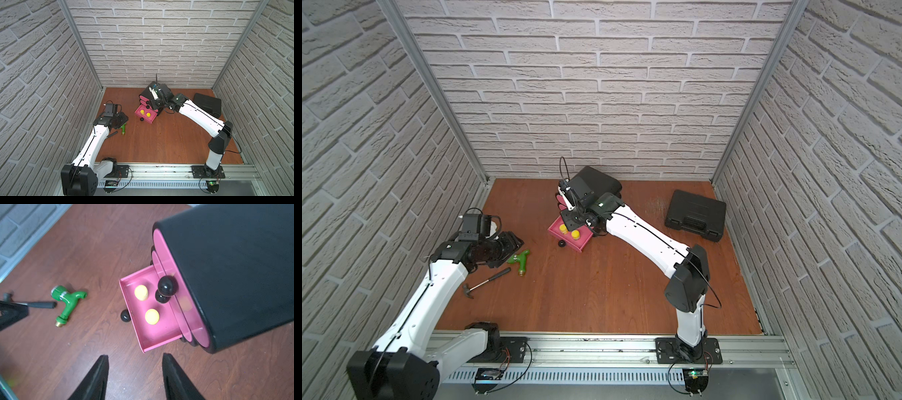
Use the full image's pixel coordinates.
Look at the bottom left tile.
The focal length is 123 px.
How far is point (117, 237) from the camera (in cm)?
38.4
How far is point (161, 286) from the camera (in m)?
0.18
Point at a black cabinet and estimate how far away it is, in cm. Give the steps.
Pixel: (243, 260)
Endpoints: (199, 204), (250, 337)
Apparent size = sqrt((250 - 199)**2 + (337 - 204)**2) = 142 px
Physical size ~ 17.2 cm
Depth = focal length * physical size / apparent size = 123 * 17.2 / 142 = 14.9 cm
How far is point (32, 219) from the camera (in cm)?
44.3
